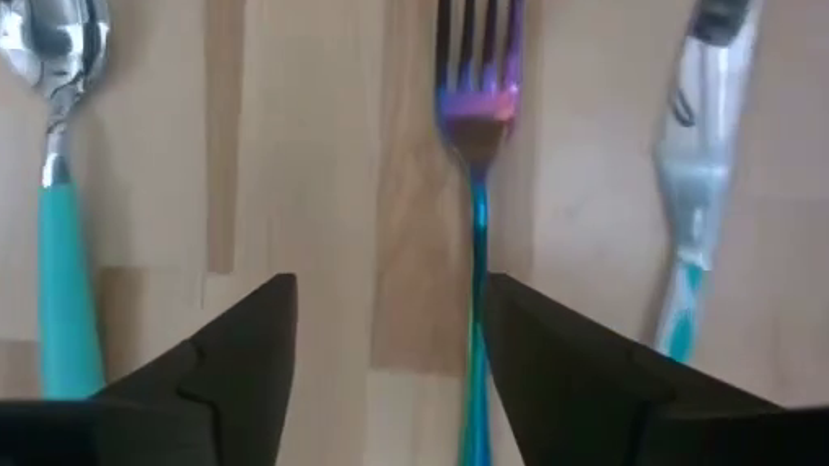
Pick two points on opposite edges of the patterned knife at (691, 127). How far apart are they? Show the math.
Actual size: about 2.1 cm
Edges: (658, 121), (735, 135)
Size in pixels = sqrt((735 - 658)^2 + (135 - 121)^2) = 78 px
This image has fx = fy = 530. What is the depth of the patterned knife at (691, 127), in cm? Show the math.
Distance = focal length * actual size / size in pixels = 530 * 2.1 / 78 = 14.3 cm
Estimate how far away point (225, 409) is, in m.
0.061
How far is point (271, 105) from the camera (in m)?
0.164
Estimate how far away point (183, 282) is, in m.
0.167
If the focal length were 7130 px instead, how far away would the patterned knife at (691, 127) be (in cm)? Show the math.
Distance = focal length * actual size / size in pixels = 7130 * 2.1 / 78 = 192.0 cm
